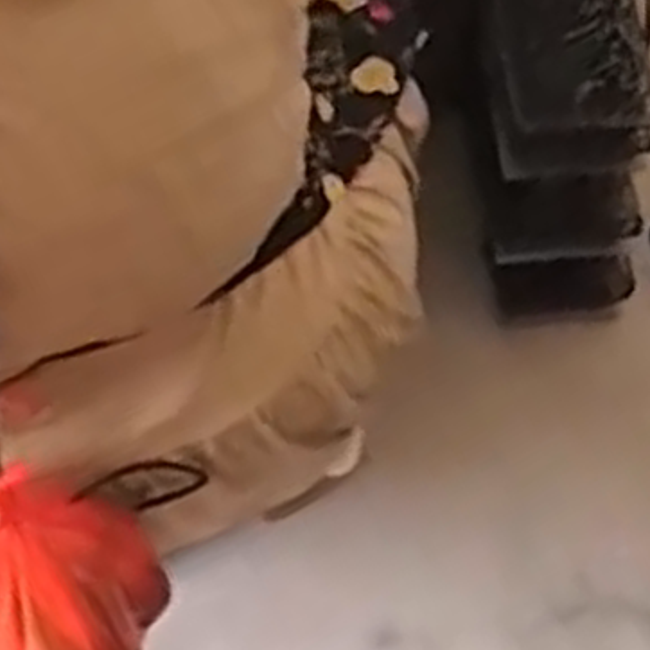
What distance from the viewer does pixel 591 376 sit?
153.5 centimetres

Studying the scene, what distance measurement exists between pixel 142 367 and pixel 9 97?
0.989 ft

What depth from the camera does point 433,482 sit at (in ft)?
4.748

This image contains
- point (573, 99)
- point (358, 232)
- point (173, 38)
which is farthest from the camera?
point (573, 99)

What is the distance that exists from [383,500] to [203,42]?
84.5 cm

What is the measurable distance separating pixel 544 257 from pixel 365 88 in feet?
1.397

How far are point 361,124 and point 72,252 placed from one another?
37.6 cm

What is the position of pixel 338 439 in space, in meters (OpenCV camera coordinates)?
(0.012, 0.097, 1.131)

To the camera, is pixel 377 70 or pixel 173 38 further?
pixel 377 70

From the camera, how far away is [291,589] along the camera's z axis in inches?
55.47

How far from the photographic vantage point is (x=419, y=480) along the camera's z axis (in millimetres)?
1449

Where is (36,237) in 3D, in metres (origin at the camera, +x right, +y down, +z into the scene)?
(-0.150, -0.046, 0.705)

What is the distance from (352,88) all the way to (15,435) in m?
0.382

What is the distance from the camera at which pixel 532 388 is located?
1.531 metres

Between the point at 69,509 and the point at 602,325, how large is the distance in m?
0.817

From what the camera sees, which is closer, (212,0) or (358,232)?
(212,0)

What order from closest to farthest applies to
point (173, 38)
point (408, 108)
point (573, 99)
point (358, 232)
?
point (173, 38)
point (358, 232)
point (408, 108)
point (573, 99)

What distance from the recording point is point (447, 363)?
1.535 meters

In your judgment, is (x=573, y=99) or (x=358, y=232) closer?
(x=358, y=232)

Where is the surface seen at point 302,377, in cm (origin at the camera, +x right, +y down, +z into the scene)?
(-1.6, 3.8, 95.1)

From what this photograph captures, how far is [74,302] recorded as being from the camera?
0.776 m

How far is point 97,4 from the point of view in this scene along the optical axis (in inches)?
24.97

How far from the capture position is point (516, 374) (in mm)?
1535
